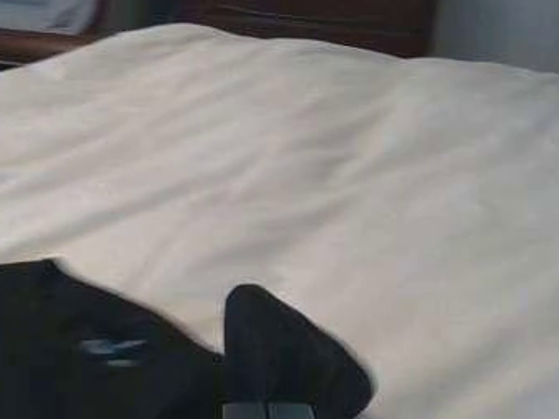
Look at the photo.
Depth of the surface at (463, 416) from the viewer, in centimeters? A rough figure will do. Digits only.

35

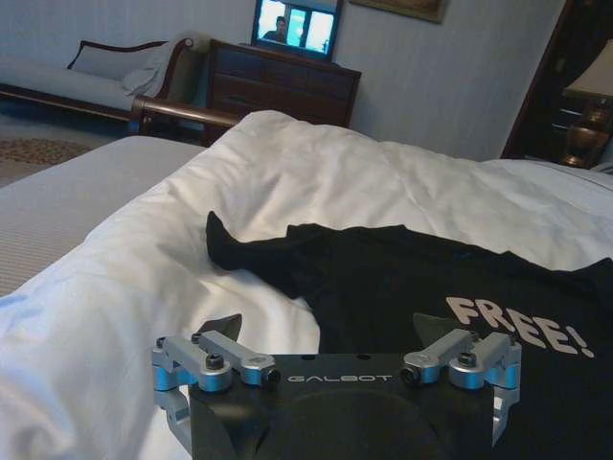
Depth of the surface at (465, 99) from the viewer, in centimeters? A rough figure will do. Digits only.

338

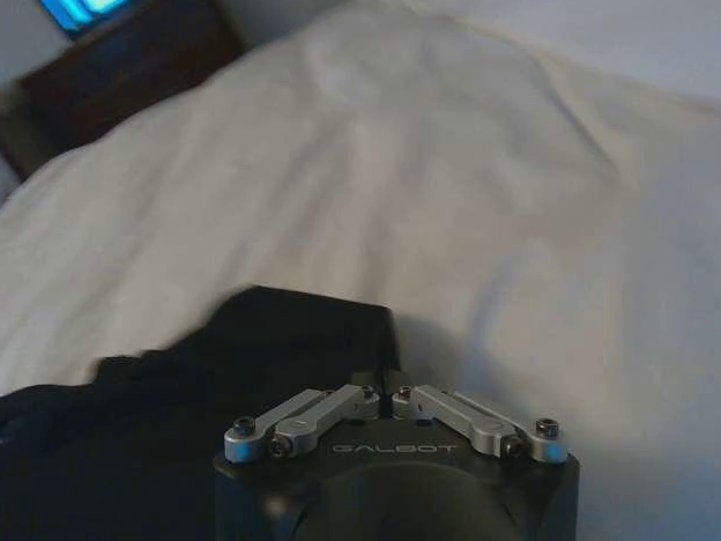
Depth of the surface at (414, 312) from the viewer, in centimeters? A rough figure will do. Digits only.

28

